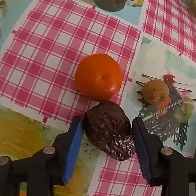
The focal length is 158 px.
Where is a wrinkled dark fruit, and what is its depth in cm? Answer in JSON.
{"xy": [109, 130], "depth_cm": 10.8}
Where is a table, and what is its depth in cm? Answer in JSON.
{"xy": [42, 42], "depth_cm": 14.0}
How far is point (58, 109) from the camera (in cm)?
13.1
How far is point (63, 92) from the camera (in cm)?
13.6
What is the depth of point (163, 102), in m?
0.168
